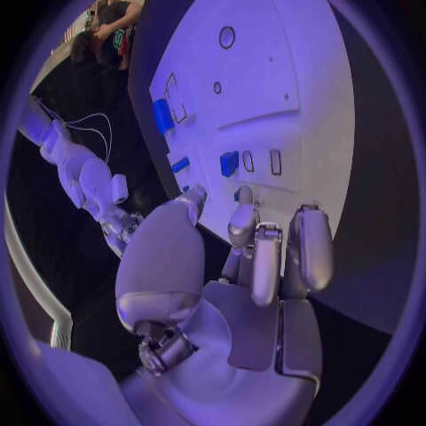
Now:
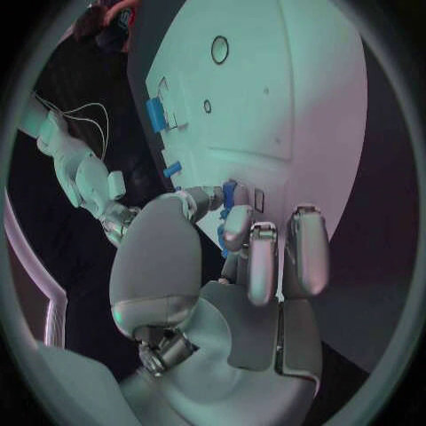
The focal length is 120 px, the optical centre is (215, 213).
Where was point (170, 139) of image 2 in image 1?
[177, 138]
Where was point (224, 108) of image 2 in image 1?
[233, 85]
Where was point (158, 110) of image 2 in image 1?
[164, 109]
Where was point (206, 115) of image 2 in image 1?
[216, 97]
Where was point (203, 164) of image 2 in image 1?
[213, 149]
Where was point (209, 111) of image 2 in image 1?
[219, 92]
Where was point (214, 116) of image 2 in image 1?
[224, 96]
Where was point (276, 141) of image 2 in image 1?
[284, 99]
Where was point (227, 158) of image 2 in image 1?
[239, 131]
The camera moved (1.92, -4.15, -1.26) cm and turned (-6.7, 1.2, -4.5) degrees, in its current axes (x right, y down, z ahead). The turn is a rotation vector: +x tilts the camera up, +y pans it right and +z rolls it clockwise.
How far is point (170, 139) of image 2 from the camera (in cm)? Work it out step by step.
In image 1: (177, 138)
Lens distortion: too large to triangulate
Estimated depth ≈ 23.8 cm
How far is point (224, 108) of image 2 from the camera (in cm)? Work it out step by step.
In image 1: (233, 85)
Lens distortion: too large to triangulate
Estimated depth ≈ 10.4 cm
